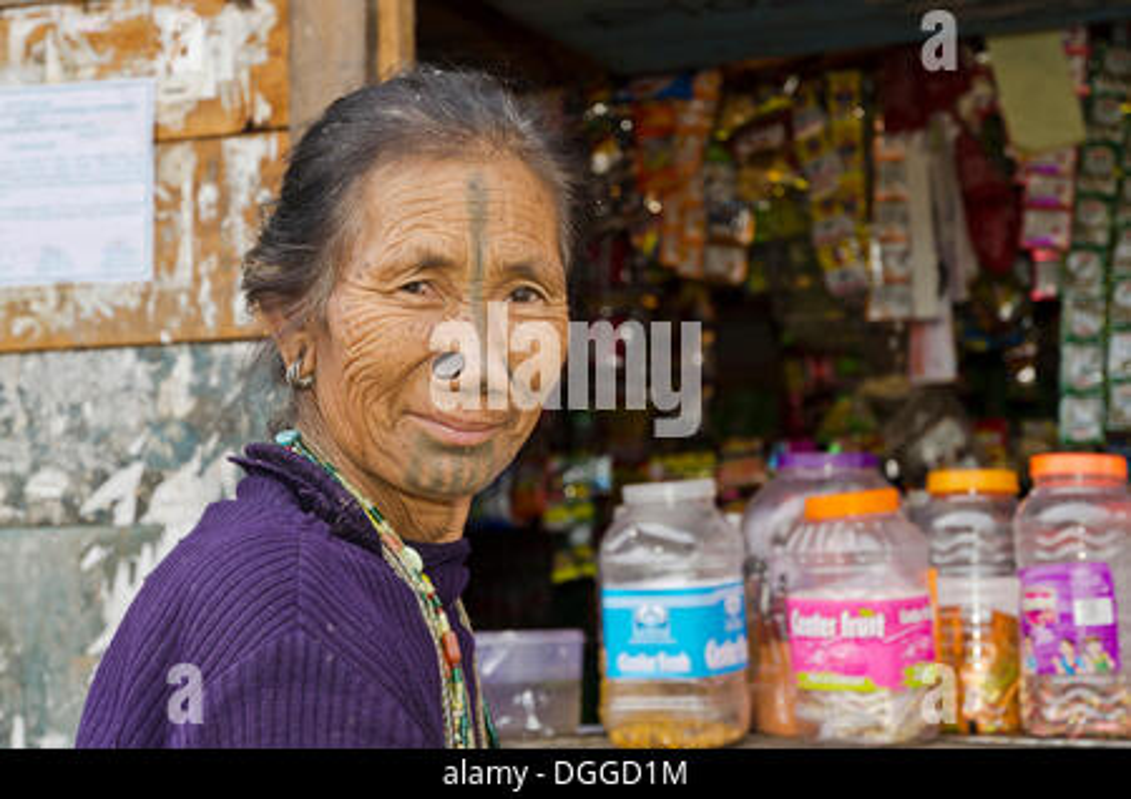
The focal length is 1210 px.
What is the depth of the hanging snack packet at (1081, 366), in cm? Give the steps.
Edges: (1081, 343), (1081, 391)
Actual size ≈ 15.4 cm
Apparent size = 391 − 343 = 48 px
Depth = focal length × actual size ÷ apparent size = 1210 × 15.4 ÷ 48 = 388.2 cm
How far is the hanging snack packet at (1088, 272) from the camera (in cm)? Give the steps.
Edges: (1085, 248), (1085, 295)
Actual size ≈ 15.3 cm
Apparent size = 295 − 248 = 47 px
Depth = focal length × actual size ÷ apparent size = 1210 × 15.3 ÷ 47 = 393.9 cm
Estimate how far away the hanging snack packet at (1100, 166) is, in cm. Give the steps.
Edges: (1098, 141), (1098, 194)
Actual size ≈ 17.2 cm
Apparent size = 194 − 141 = 53 px
Depth = focal length × actual size ÷ apparent size = 1210 × 17.2 ÷ 53 = 392.7 cm
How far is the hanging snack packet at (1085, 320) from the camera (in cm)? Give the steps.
Edges: (1060, 317), (1105, 317)
Actual size ≈ 14.7 cm
Apparent size = 1105 − 1060 = 45 px
Depth = focal length × actual size ÷ apparent size = 1210 × 14.7 ÷ 45 = 395.3 cm
